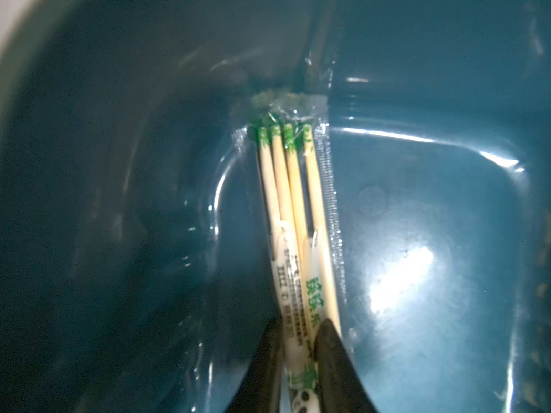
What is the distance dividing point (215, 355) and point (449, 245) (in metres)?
0.10

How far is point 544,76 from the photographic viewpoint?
62mm

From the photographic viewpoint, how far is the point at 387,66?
0.08 m

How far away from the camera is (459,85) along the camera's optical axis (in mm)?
76

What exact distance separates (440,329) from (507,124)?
7.9 cm

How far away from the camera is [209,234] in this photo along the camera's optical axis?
0.09 m

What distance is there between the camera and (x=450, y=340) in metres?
0.09

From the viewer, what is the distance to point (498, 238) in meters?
0.08

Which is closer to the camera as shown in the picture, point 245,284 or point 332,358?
point 332,358

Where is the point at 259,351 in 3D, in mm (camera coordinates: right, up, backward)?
(-5, -44, -76)

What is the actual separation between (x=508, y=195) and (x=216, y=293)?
0.12 metres

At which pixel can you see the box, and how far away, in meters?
(447, 213), 0.085 meters

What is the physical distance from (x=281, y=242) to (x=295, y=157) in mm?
30

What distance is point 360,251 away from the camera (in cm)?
9.0

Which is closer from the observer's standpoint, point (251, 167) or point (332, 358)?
point (332, 358)

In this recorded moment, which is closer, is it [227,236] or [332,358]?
[332,358]

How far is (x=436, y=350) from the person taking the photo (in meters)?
0.09

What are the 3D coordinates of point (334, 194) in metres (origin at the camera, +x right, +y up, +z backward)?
(0.023, 0.004, -0.088)
